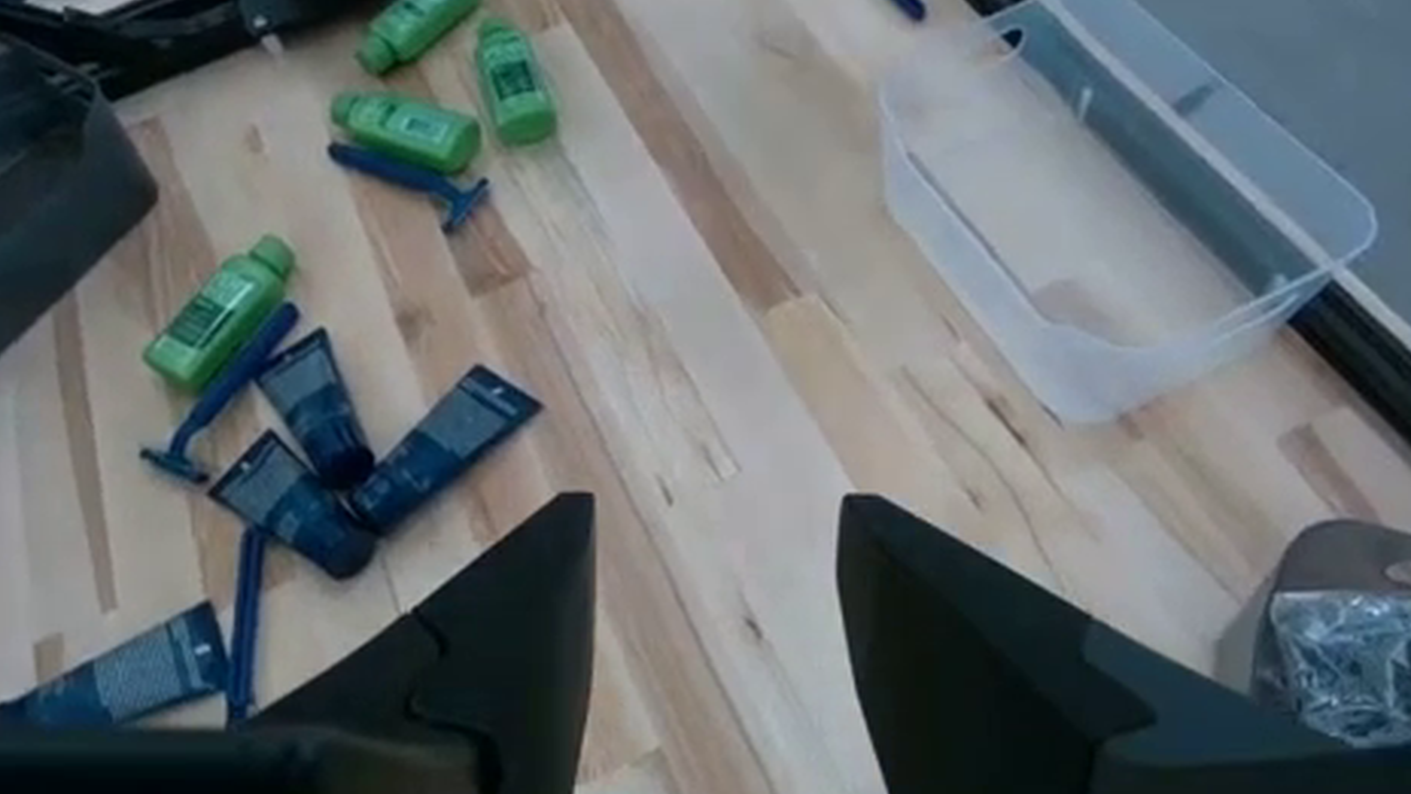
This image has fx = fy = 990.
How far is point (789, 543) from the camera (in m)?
0.462
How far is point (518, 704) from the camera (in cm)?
6.7
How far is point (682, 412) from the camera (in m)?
0.505
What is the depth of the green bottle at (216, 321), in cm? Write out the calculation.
Actual size ≈ 10.2 cm
Opposite edges: (164, 379), (287, 244)
Size in the image = √((287 - 164)² + (379 - 244)²) = 183 px
Distance = focal length × actual size / size in the image = 990 × 10.2 / 183 = 55.2 cm
